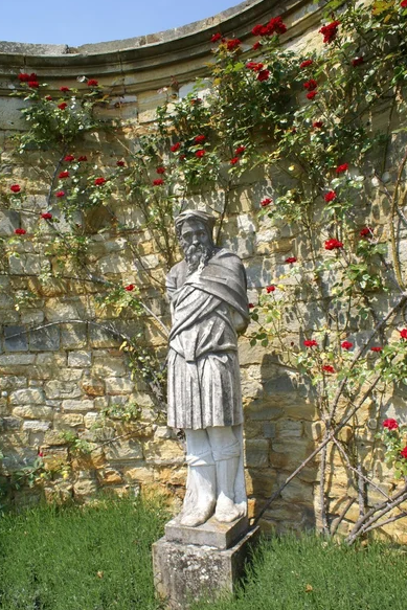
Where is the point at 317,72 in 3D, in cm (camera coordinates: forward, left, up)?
(365, -83, 168)

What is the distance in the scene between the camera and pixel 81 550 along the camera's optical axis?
352cm

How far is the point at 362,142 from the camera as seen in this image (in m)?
3.58

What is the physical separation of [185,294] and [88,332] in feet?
5.99

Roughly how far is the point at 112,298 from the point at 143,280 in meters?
0.33

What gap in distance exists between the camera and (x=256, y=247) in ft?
13.9

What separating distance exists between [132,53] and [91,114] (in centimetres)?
68

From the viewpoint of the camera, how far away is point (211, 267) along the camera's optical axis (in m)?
3.26

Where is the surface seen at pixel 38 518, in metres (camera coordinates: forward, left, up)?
(4.20, 1.38, -1.78)

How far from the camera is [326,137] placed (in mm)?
3762

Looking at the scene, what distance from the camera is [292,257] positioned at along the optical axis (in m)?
3.78

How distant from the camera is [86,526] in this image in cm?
392

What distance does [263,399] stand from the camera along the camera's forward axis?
414 centimetres

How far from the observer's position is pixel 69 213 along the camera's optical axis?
15.5 ft

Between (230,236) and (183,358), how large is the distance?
1560 mm

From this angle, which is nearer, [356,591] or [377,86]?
[356,591]

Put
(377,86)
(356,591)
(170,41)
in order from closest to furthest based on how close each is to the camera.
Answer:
(356,591), (377,86), (170,41)

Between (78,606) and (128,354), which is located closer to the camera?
(78,606)

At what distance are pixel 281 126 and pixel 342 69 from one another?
23.7 inches

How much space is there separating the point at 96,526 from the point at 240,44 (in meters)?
4.18

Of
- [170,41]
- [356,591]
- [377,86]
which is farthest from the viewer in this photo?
[170,41]

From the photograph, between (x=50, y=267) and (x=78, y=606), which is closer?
(x=78, y=606)

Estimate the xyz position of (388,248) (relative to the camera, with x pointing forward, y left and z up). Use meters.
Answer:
(3.48, -1.28, 0.39)
